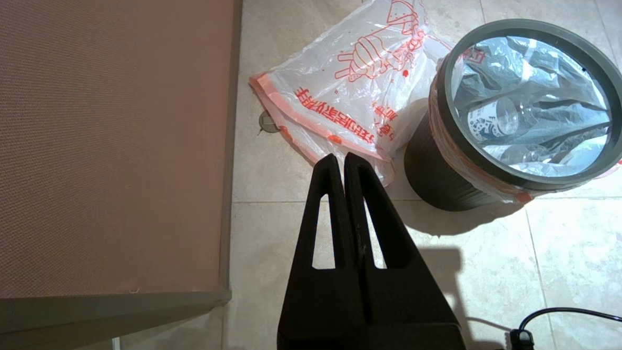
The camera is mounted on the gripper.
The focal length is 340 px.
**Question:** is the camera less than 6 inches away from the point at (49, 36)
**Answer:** no

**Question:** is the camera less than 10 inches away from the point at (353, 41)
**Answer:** no

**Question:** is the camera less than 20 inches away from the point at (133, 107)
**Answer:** yes

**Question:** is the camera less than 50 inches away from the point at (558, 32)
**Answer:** yes

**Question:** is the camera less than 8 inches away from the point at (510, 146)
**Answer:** no

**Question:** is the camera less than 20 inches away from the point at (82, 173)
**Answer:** yes

